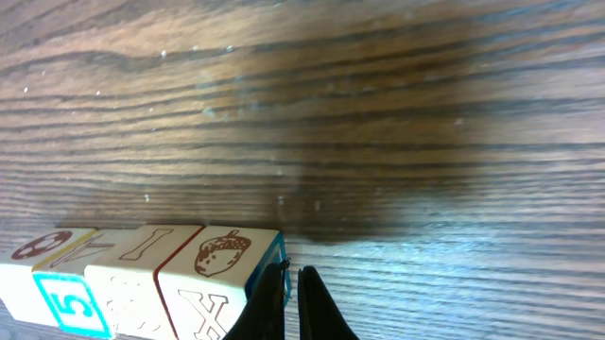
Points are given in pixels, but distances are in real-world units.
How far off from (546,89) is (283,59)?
0.067 m

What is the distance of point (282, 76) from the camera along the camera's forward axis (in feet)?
0.296

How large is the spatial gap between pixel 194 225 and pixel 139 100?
51 mm

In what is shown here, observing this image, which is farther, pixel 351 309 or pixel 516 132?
pixel 351 309

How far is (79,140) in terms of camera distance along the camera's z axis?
0.124 meters

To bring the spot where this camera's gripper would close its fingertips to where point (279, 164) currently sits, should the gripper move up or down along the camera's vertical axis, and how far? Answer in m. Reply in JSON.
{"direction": "up", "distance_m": 0.036}

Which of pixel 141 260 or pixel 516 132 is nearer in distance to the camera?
pixel 516 132

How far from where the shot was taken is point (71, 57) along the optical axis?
0.363 feet

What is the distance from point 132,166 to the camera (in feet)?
0.396

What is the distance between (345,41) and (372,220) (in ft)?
0.179

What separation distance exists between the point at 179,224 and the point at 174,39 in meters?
0.070

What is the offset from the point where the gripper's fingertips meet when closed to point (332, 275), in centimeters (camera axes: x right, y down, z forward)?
(1.2, 0.4, 1.6)

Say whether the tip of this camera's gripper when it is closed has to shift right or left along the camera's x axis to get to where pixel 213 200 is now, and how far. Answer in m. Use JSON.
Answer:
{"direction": "left", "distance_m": 0.032}

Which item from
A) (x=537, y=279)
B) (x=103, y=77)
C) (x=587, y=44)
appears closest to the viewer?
(x=587, y=44)

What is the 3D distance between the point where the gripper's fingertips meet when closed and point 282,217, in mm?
23

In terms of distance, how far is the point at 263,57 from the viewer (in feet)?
0.295

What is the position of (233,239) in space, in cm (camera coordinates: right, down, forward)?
(-2.3, 2.5, 10.8)

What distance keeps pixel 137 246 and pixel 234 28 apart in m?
0.083

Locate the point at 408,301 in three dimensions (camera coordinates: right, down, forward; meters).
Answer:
(0.038, 0.046, 0.105)

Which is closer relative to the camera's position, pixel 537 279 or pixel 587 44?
pixel 587 44

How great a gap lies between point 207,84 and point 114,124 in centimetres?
4.5

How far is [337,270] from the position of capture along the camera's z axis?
109 millimetres

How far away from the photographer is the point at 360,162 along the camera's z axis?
92 millimetres

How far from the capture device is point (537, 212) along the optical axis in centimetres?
8.3

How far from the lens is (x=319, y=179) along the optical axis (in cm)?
9.9

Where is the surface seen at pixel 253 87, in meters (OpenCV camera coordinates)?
(-0.014, -0.025, 0.094)

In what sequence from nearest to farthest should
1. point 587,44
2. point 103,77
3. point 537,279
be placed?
point 587,44
point 537,279
point 103,77
